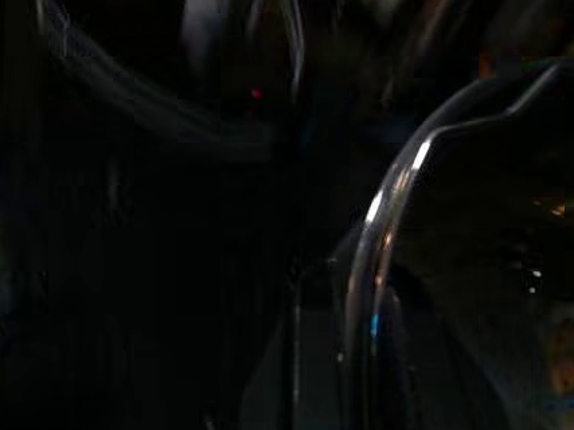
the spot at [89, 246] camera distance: 27.9 cm
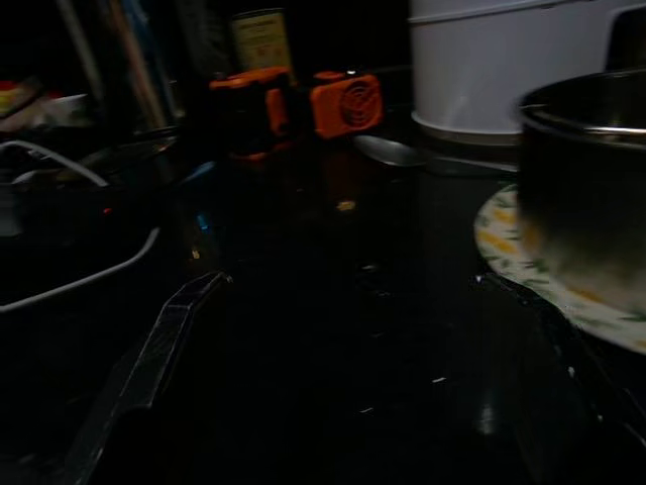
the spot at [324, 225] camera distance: 28.6 cm
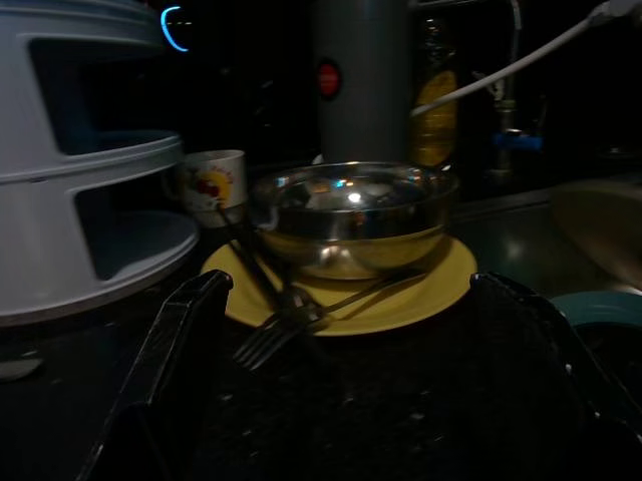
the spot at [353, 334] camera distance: 24.4 cm
